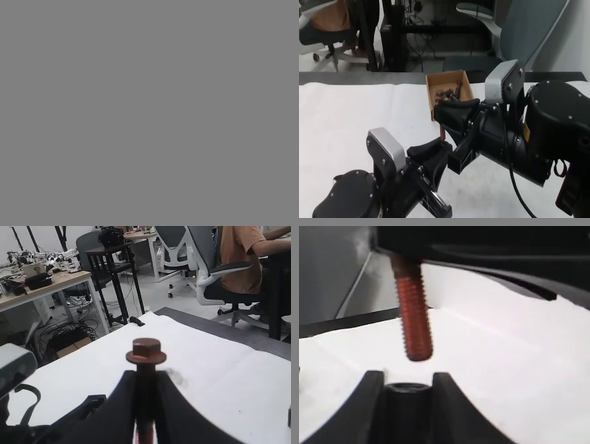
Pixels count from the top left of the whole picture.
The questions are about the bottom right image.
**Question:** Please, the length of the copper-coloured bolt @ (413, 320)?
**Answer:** Around 1.1 inches.

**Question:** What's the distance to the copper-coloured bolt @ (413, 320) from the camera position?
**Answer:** Around 3.6 inches.

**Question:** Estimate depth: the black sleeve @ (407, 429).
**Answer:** Around 4.0 inches.

